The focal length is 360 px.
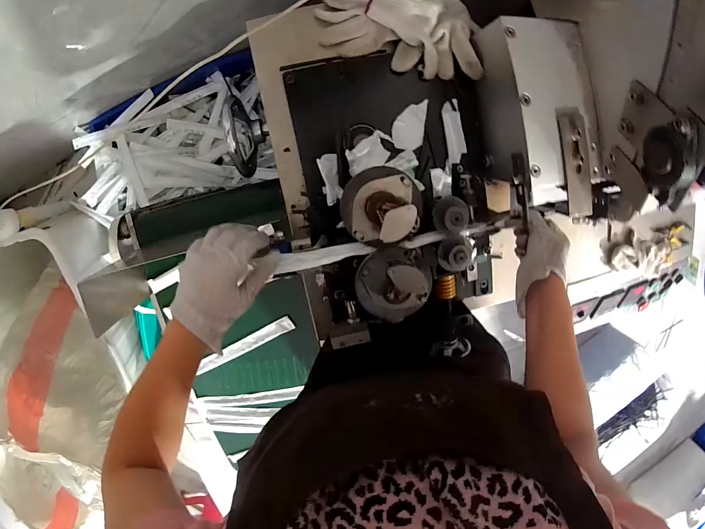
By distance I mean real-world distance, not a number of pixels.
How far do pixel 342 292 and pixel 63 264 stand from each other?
641mm

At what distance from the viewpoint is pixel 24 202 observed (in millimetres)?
940

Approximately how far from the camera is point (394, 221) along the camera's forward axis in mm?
371

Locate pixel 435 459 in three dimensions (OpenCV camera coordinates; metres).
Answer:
(0.051, 0.116, 0.188)

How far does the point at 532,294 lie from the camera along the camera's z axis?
372 millimetres

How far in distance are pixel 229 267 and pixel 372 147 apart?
0.791ft

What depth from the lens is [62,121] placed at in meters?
0.64

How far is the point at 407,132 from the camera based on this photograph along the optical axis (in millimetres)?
449

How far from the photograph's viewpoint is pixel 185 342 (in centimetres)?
32.5

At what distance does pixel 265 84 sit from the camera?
0.44 m

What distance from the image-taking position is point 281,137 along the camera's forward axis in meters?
0.47

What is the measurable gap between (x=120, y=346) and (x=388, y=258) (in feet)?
2.48

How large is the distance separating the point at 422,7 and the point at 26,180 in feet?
5.00

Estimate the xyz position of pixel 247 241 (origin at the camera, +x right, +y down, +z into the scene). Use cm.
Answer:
(-11.2, -2.5, 37.3)

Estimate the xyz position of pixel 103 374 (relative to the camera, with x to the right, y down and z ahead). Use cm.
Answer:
(-52.5, 24.0, 60.9)

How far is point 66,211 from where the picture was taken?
71.6cm

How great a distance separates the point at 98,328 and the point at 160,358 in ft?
0.91

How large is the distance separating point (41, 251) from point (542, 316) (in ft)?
4.01
